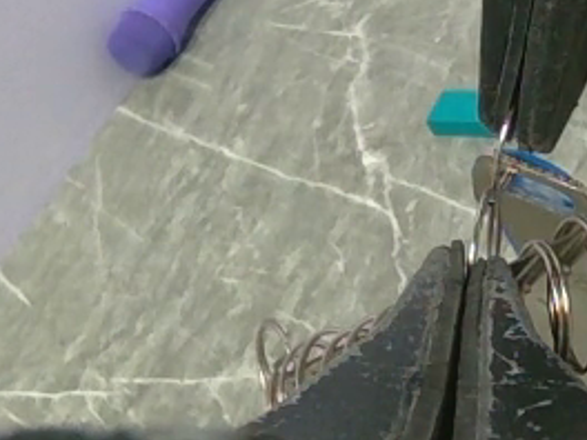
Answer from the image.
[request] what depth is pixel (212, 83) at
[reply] Approx. 730 millimetres
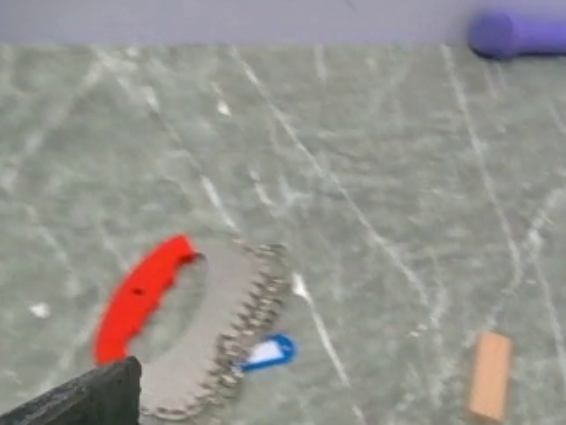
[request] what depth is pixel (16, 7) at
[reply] Approx. 673 millimetres
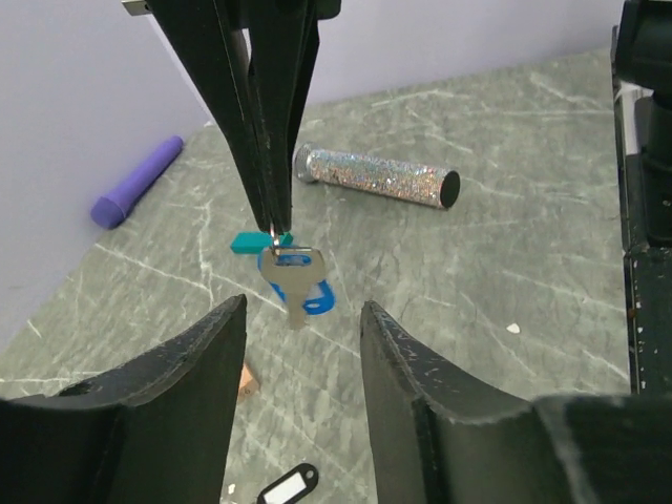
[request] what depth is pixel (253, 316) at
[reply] Approx. 459 millimetres
